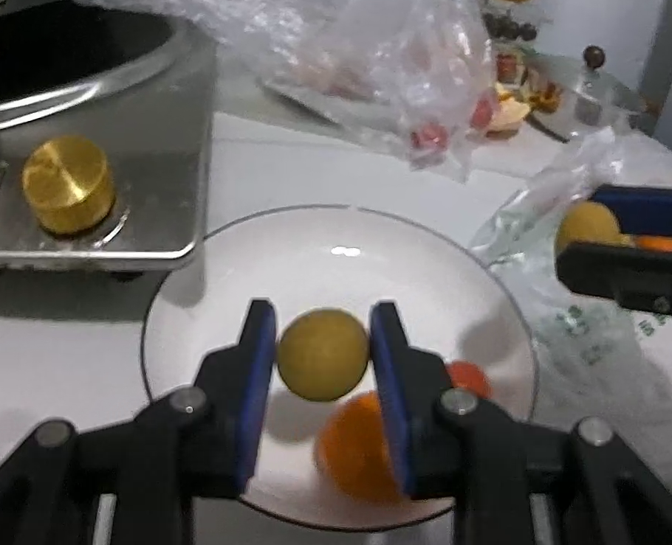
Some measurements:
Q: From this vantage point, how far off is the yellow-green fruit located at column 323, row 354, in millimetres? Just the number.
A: 112
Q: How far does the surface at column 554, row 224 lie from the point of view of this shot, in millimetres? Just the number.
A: 299
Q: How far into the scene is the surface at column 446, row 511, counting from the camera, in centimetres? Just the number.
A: 14.2
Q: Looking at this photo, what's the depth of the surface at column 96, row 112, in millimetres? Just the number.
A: 213
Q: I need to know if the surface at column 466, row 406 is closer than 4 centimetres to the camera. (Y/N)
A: N
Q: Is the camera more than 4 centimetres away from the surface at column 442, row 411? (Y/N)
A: Y
